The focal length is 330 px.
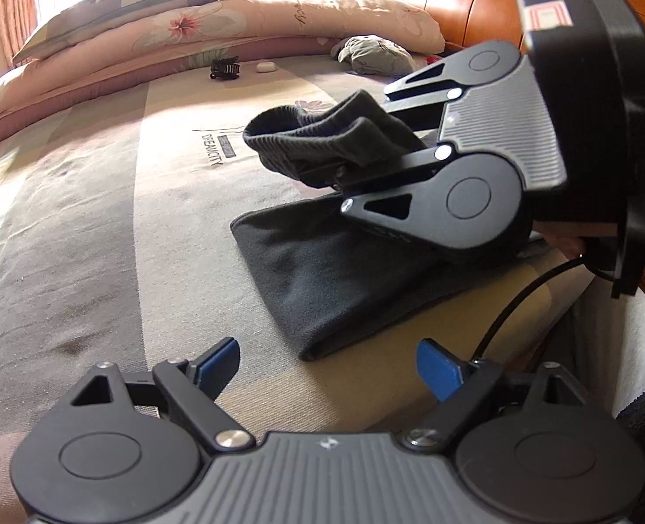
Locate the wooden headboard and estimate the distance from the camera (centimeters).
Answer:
[476,10], 84.5 centimeters

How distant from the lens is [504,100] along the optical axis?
0.375 ft

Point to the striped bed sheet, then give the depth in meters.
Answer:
(91, 215), 0.297 meters

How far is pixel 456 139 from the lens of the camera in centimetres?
12.2

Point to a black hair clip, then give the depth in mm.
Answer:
[225,68], 643 mm

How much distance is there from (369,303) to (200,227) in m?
0.173

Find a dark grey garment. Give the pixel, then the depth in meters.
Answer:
(332,277), 0.235 meters

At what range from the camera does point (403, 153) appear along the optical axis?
0.149m

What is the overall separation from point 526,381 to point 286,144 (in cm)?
16.2

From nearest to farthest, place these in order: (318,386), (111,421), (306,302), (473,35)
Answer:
1. (111,421)
2. (318,386)
3. (306,302)
4. (473,35)

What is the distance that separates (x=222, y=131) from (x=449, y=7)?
3.868 feet

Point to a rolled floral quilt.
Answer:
(254, 19)

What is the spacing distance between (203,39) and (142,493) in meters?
0.940

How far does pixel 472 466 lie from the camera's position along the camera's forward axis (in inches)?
1.85

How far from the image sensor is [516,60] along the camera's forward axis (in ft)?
0.383

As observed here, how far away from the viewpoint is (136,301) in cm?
22.8

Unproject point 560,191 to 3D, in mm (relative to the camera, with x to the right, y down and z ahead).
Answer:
(80, -24, 87)

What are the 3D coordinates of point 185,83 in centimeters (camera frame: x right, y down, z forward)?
(-32.9, -42.7, 64.5)

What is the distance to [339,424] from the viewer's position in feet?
0.596

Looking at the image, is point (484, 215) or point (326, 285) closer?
point (484, 215)

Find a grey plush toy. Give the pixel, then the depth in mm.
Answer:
[376, 54], 648 mm

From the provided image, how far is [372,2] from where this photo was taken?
2.744 feet
